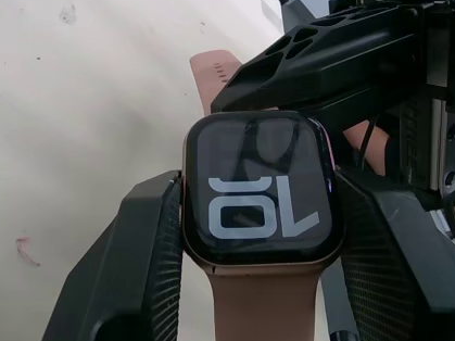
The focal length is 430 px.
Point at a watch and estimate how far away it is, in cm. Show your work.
Pixel: (263, 226)
Edge pixels: (190, 255), (337, 255)
Size in the image = 337 - 190 = 147 px
Actual size ≈ 2.9 cm
Depth = focal length · actual size / size in the image = 430 · 2.9 / 147 = 8.5 cm
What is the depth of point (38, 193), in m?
0.15
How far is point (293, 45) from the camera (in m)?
0.12
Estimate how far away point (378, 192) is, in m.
0.08
